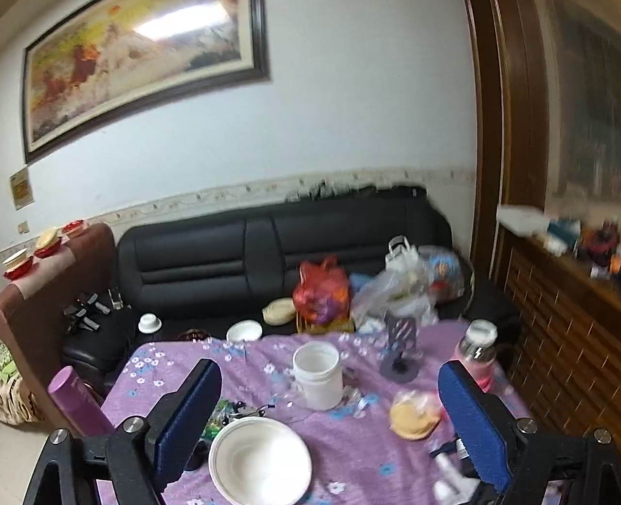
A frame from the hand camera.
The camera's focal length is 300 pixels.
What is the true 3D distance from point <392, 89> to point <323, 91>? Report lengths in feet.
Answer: Around 1.3 ft.
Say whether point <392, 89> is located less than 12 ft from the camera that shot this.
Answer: Yep
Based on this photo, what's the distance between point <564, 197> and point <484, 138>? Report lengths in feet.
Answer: The distance is about 1.7 ft.
